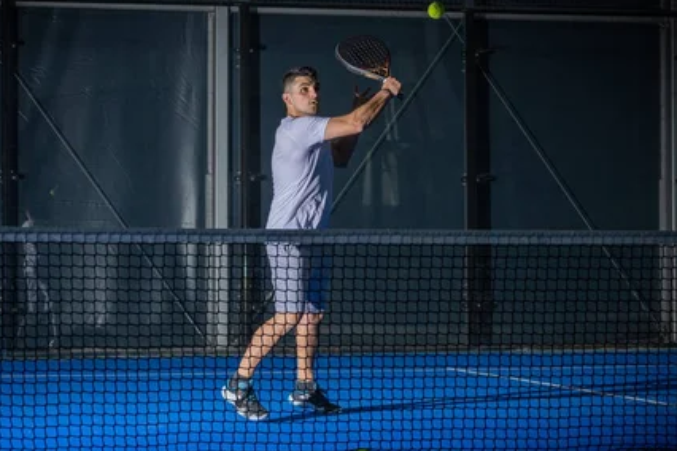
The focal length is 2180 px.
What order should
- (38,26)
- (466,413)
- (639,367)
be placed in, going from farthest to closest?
(38,26)
(639,367)
(466,413)

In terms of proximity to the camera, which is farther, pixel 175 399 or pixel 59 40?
pixel 59 40

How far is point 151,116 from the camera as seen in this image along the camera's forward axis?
2156 cm

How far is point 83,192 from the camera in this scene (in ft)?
70.1

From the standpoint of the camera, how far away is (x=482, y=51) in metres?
22.3

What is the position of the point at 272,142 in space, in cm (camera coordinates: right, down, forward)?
(-66, -83, 2170)

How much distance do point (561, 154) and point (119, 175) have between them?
467 centimetres

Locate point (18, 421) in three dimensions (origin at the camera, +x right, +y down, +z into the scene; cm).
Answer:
(-170, 104, 1148)

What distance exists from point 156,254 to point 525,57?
4.50m

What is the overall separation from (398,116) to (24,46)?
384 centimetres

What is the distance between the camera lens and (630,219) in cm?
2298

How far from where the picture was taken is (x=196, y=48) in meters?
21.8

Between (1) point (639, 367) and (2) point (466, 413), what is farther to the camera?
(1) point (639, 367)

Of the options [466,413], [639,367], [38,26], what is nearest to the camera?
[466,413]

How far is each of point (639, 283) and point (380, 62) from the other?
35.7 feet

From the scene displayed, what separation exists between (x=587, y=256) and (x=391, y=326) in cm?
219

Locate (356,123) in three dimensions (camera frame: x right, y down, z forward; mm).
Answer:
(91, -510, 10847)

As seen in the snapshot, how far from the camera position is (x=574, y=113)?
74.9 ft

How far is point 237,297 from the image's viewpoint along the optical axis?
70.4 feet

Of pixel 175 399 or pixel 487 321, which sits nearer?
pixel 175 399

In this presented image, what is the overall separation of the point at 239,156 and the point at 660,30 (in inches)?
194

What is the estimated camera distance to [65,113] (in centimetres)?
2132

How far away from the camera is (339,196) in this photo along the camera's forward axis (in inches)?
864
